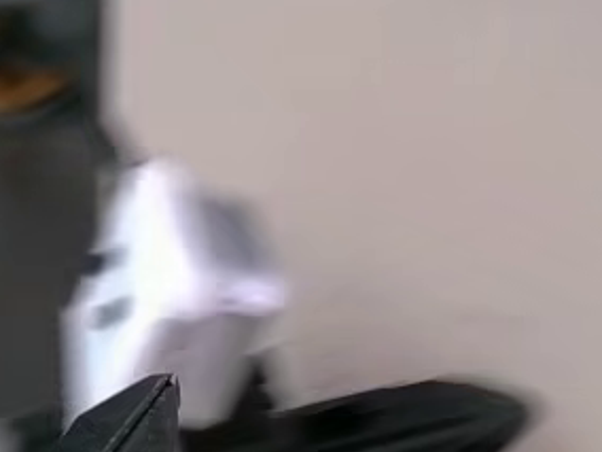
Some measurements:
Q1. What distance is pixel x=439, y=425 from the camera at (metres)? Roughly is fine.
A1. Approximately 0.22 metres.

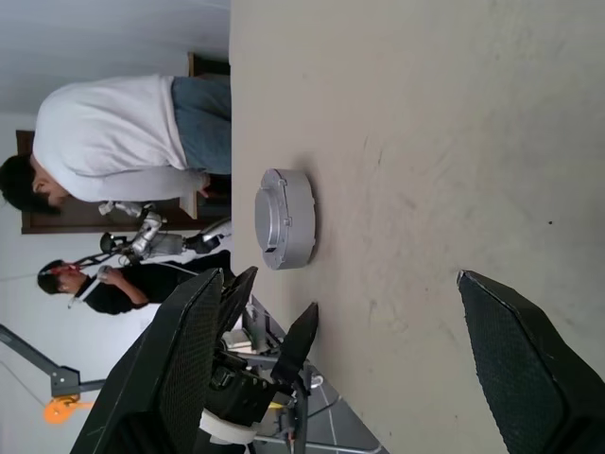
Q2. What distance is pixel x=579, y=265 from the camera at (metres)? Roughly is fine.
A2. Approximately 0.12 metres.

